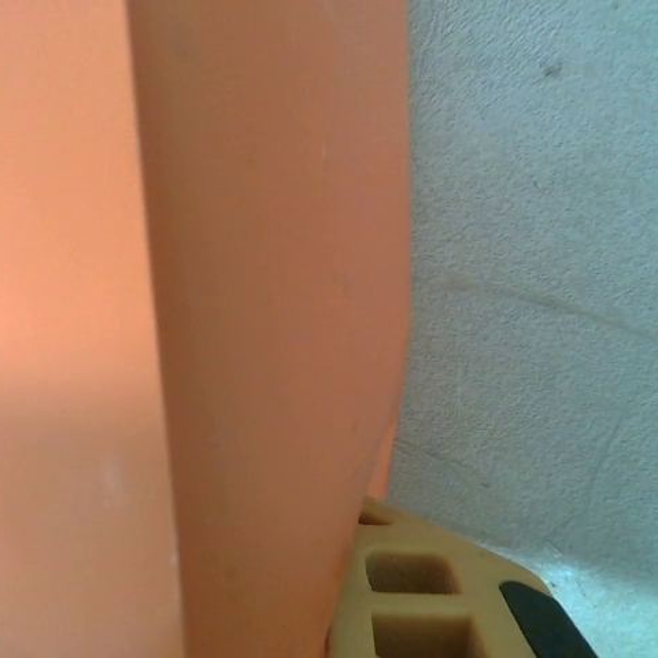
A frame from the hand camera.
The left/right displacement of the paper @ (169, 343) relative to the tool tip is 0.013 meters to the left.
The image puts the paper @ (169, 343) at a depth of 0.041 meters.
